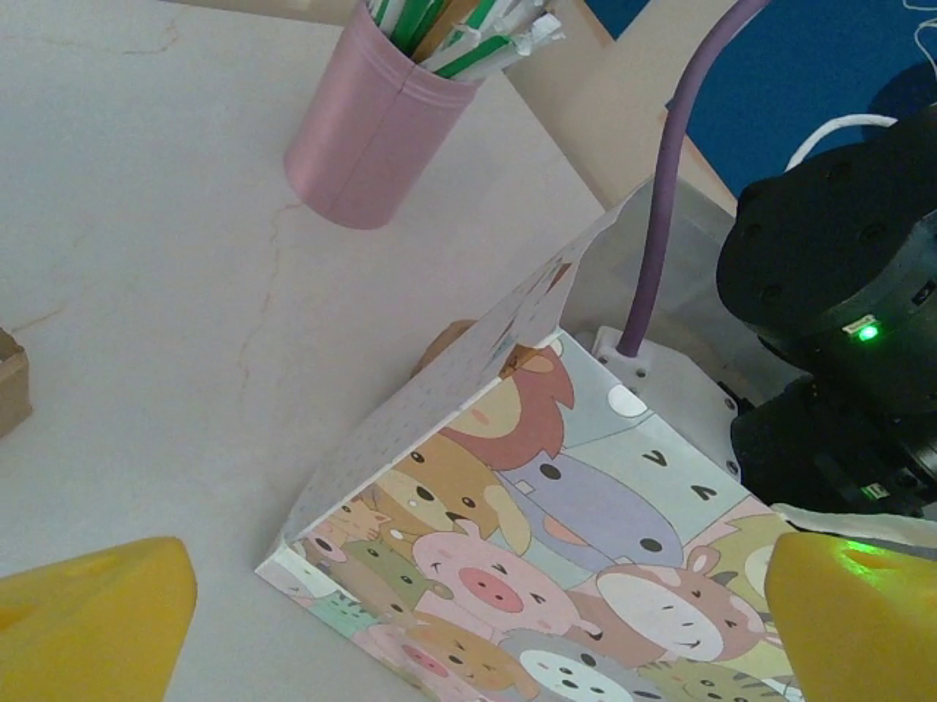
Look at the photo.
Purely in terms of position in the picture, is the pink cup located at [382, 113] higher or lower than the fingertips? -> The pink cup located at [382, 113] is higher in the picture.
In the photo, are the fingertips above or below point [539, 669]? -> The fingertips appear above point [539, 669] in the photo.
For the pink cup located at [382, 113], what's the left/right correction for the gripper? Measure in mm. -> Best guess: 64 mm left.
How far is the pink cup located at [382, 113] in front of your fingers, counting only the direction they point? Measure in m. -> The pink cup located at [382, 113] is 0.360 m ahead.
